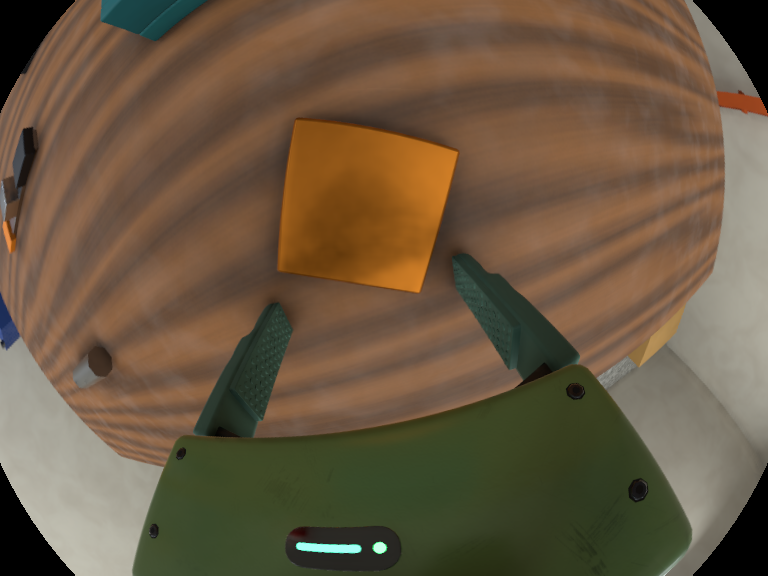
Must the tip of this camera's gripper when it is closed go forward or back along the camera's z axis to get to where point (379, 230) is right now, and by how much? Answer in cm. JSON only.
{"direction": "back", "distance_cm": 3.1}

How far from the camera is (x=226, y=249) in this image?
0.413 feet

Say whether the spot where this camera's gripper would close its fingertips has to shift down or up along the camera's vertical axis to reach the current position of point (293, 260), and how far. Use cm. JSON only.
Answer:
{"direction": "up", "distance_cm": 1.8}

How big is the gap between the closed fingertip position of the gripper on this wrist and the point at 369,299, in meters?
0.003

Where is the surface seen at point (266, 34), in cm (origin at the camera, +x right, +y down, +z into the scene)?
(-6.0, -13.0, 7.3)

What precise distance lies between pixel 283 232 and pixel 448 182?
8.0cm

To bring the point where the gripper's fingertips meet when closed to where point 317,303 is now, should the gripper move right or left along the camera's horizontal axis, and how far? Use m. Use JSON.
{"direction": "left", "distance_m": 0.029}

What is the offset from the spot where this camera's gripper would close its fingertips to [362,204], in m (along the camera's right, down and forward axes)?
(0.000, -0.042, -0.037)

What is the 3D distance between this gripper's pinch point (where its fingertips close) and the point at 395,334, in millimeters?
34

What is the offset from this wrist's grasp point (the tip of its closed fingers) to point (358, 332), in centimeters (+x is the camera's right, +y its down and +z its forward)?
(-0.6, 2.4, 1.2)

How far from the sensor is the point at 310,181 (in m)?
0.10

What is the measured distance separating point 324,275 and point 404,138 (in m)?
0.07

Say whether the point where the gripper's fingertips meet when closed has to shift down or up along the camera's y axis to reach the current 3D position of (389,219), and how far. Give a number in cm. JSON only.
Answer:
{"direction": "up", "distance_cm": 3.6}

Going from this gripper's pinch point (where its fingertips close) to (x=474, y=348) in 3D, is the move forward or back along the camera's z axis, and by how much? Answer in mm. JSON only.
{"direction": "forward", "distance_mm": 27}

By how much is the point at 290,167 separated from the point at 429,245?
74 millimetres

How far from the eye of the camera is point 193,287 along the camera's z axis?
13.4cm

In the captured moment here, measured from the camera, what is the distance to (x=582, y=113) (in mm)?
99

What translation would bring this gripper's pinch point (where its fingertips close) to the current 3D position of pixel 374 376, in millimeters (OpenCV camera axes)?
(3, 60, 31)

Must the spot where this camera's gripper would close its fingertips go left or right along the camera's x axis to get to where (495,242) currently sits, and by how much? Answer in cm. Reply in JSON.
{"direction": "right", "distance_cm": 7.5}

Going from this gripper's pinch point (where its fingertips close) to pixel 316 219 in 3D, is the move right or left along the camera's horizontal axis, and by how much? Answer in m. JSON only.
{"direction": "left", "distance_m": 0.021}
